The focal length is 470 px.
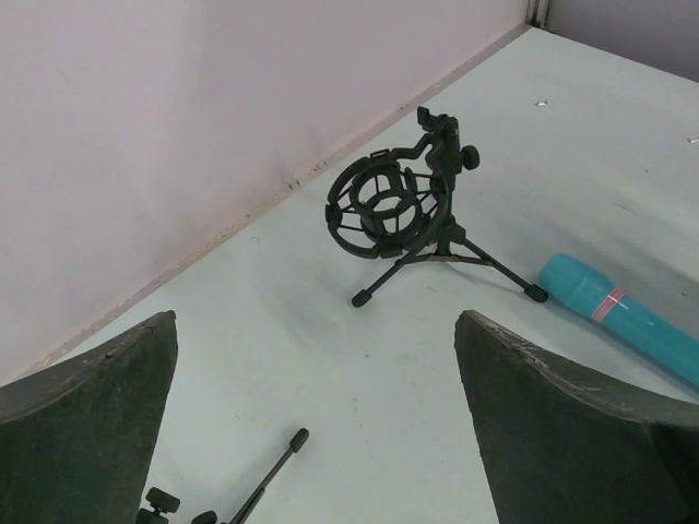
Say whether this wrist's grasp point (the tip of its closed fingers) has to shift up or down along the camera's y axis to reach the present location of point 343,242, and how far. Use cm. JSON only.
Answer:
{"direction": "up", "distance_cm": 3.4}

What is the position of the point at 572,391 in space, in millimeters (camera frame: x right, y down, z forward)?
(39, 23, 85)

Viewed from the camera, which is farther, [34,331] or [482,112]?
[482,112]

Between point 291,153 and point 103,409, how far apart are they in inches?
22.26

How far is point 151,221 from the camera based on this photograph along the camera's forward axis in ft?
1.79

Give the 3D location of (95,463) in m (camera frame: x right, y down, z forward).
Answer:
(-0.051, 0.041, 0.091)

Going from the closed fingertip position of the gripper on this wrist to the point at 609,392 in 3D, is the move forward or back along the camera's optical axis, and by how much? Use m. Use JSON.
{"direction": "back", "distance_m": 0.065}

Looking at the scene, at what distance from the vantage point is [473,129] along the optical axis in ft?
2.16

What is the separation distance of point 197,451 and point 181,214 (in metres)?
0.28

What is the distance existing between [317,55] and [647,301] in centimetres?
45.1

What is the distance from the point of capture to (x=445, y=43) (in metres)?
0.71

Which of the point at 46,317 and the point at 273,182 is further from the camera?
the point at 273,182

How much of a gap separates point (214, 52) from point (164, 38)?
5.6 centimetres

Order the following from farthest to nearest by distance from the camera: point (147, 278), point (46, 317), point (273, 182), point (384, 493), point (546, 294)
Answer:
point (273, 182) → point (147, 278) → point (46, 317) → point (546, 294) → point (384, 493)

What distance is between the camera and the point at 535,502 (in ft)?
0.32

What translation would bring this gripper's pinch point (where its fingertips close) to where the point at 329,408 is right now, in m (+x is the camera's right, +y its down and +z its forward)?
(-0.010, 0.125, 0.310)

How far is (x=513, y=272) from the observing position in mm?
520

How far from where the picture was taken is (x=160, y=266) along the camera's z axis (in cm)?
59.2

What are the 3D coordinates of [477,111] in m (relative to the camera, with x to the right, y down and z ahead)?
(0.181, -0.214, 0.679)

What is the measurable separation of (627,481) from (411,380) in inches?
15.94

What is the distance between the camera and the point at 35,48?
374 mm

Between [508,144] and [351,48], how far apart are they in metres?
0.24

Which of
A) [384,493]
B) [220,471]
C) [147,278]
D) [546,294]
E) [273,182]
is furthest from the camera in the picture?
[273,182]

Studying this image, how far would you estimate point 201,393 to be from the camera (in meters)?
0.49

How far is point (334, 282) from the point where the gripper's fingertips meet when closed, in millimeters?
397

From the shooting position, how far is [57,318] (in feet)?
1.76

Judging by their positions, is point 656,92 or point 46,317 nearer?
point 46,317
